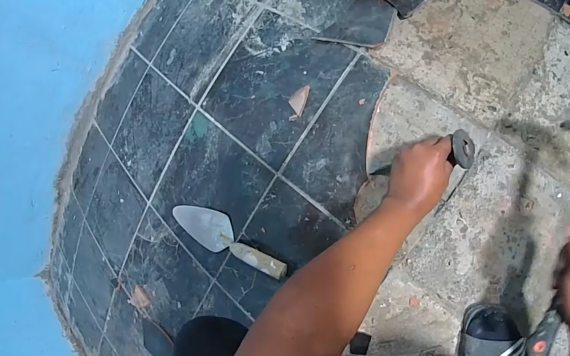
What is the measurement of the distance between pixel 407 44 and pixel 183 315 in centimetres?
84.3

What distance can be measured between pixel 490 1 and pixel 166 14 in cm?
95.4

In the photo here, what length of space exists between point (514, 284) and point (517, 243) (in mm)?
76

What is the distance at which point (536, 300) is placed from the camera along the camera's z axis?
44.8 cm

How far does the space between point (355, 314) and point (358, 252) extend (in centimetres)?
7.2

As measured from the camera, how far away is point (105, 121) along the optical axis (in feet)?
3.583

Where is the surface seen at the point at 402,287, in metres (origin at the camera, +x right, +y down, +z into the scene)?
(0.210, 0.203, 0.568)

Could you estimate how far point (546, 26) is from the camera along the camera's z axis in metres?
0.468

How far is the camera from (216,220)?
0.765m

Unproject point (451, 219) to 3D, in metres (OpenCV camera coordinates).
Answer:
(0.291, 0.074, 0.539)

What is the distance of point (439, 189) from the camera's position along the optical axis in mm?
431

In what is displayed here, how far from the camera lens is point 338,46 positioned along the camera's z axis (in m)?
0.672

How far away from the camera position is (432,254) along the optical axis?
1.816 feet

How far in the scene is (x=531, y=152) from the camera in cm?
47.8

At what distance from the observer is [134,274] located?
0.929 meters

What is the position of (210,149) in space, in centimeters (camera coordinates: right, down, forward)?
(-18.3, -6.7, 81.1)
